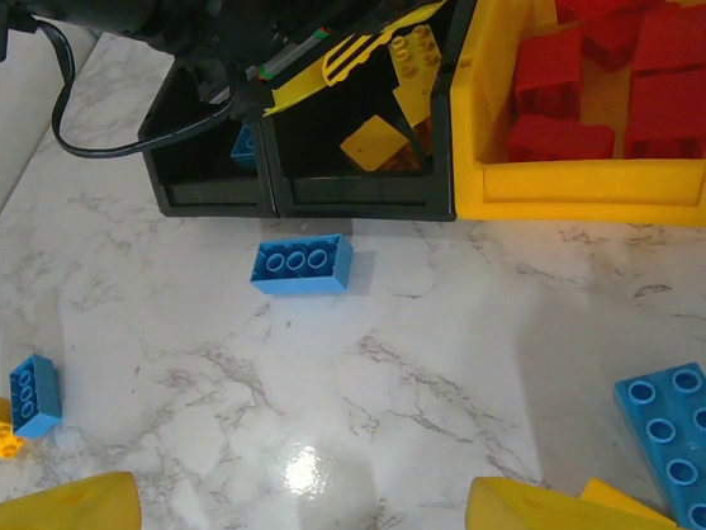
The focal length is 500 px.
Operator: Which of the small blue brick at (242, 152) or the long blue plastic brick at (313, 265) would a wiper moving downward from the image's top border reach sooner?
Robot: the small blue brick
Operator: Would nudging the blue lego at (34, 381) a little to the left in the camera's view make the gap between the blue lego at (34, 381) and the gripper smaller or larger?
Robot: larger
Operator: If the small blue brick at (242, 152) and the blue lego at (34, 381) were packed into a tray keeping their left-to-right order from the photo, which end would the small blue brick at (242, 152) go in, right or left?
Robot: right
